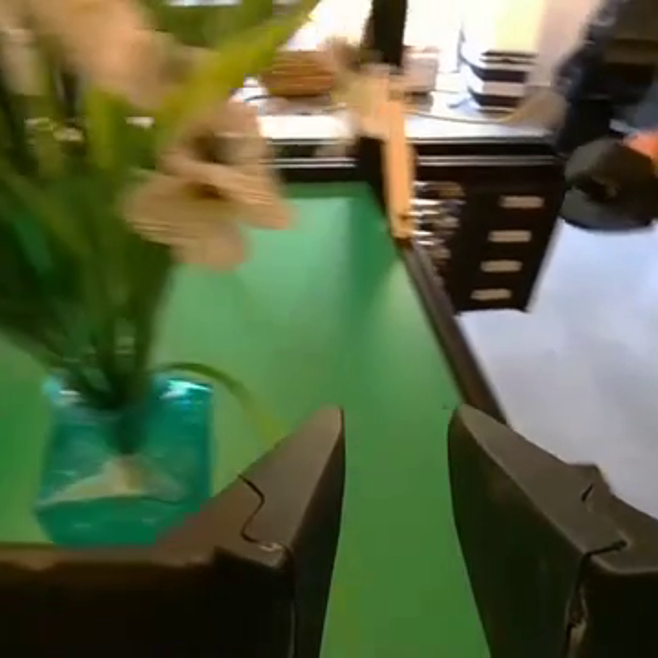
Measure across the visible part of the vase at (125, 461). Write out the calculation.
True size ≈ 6.3 cm
Edges: (46, 461), (211, 461)
Apparent size = 211 − 46 = 165 px
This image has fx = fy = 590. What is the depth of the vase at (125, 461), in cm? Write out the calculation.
Depth = focal length × true size / apparent size = 590 × 6.3 / 165 = 22.5 cm
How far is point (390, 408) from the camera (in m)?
0.393
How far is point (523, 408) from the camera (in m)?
1.561
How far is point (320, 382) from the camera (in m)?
0.406
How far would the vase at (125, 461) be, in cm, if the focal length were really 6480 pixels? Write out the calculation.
Depth = focal length × true size / apparent size = 6480 × 6.3 / 165 = 247.4 cm
